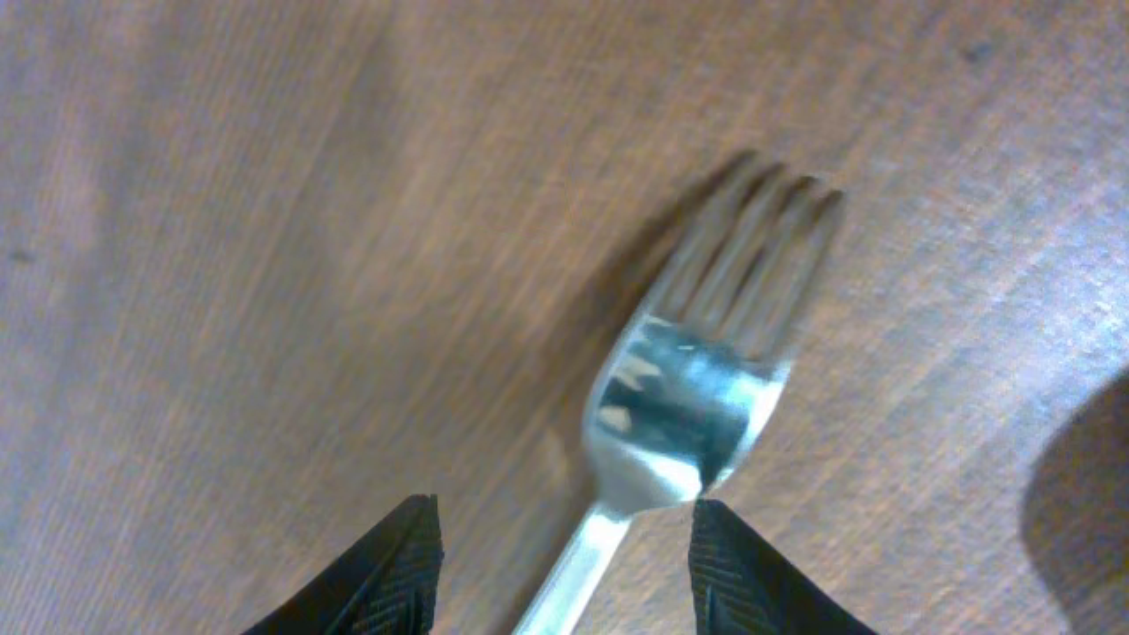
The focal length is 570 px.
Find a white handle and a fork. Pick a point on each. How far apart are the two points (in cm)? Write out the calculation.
White handle: at (561, 609), depth ≈ 12.6 cm
Fork: at (688, 387), depth ≈ 10.8 cm
Gap across the image ≈ 5.7 cm
Depth gap = 12.6 - 10.8 = 1.8 cm
Distance = √(gap across the image² + depth gap²) = √(5.7² + 1.8²) = 6.0 cm
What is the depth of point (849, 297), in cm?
10.2
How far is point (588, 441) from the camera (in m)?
0.116
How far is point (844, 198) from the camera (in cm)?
10.0
